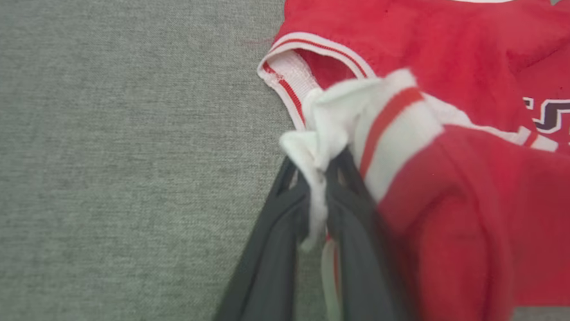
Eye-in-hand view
Seen from the camera, which is farther off, the spot at pixel (32, 278) or the spot at pixel (36, 24)?
Answer: The spot at pixel (36, 24)
Distance of the garment seen at (498, 64) relative to the spot at pixel (501, 87) in millimeters? Roughly is fine.
Answer: 15 millimeters
Estimate how far the spot at pixel (75, 75) lies from the spot at pixel (36, 24) in the physical scene. I need it in millimeters. Roughly is fine.
Answer: 49 millimeters
If I'm looking through this camera, how far away is the garment seen at (498, 64) in millimeters? Roughly is fine.
Answer: 156 millimeters
Estimate the true distance between the spot at pixel (200, 48) and the spot at pixel (538, 17). I need it in millimeters. Roughly is fine.
Answer: 213 millimeters
